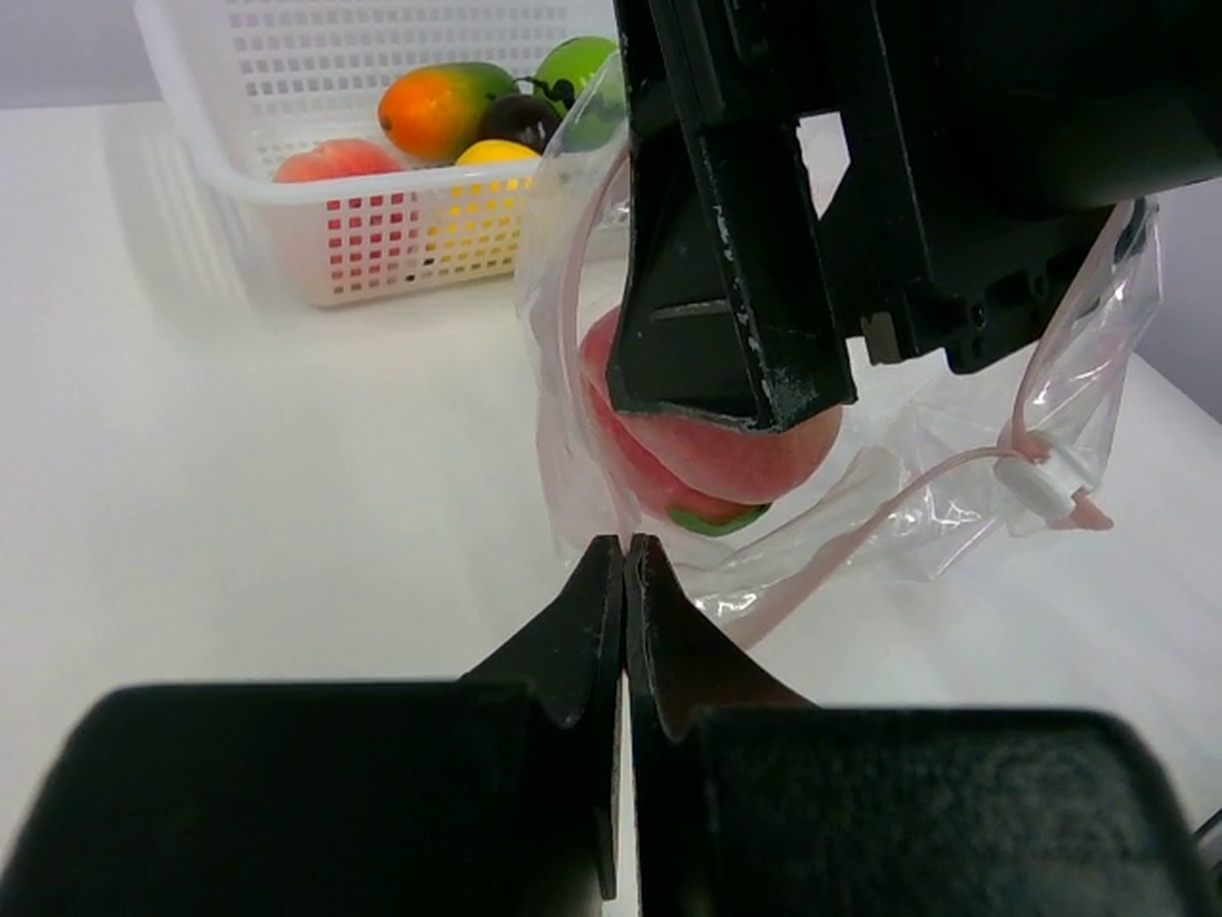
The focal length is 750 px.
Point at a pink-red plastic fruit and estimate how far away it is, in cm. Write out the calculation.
Pixel: (337, 157)
Edge pixels: (282, 165), (388, 153)
Size in the image = sqrt((388 - 282)^2 + (165 - 153)^2) = 107 px
True size: about 5.6 cm
Distance = focal length * true size / size in the image = 750 * 5.6 / 107 = 39.3 cm
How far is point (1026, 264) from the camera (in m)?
0.13
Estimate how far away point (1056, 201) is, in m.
0.12
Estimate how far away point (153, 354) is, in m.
0.39
